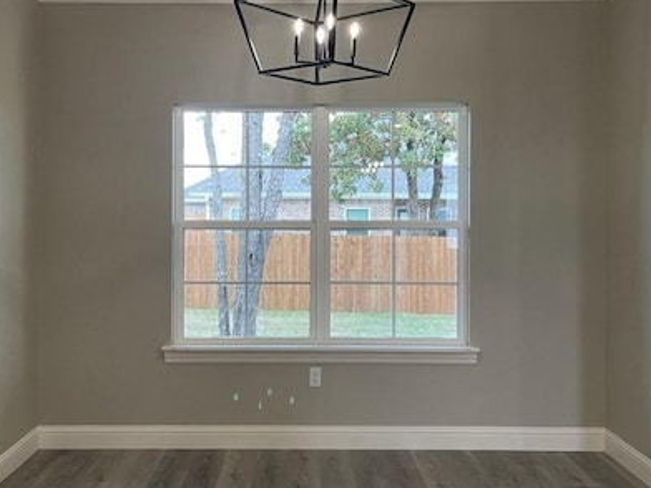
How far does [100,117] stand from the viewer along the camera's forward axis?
349 centimetres

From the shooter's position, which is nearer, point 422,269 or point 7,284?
point 7,284

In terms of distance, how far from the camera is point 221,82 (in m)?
3.52

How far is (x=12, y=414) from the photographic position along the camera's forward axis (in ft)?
10.6

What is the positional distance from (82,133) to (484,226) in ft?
8.32

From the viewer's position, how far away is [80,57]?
11.4 ft

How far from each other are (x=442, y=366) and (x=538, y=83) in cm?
182

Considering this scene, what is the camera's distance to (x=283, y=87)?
11.7 feet

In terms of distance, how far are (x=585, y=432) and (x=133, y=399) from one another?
276 centimetres

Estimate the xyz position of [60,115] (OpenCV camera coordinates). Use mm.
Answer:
(-1633, -793, 3474)

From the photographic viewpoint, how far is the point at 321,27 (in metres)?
2.24

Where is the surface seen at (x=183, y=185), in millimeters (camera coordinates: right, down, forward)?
(-901, -375, 3629)

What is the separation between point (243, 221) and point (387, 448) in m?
1.65

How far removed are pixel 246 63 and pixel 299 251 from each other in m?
1.21

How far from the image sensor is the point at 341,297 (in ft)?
12.1

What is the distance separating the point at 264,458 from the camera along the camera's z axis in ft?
11.4

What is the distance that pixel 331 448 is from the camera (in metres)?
3.62

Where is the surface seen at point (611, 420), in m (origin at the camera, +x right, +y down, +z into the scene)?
(1.70, 1.05, 3.62)

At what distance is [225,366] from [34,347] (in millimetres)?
1160
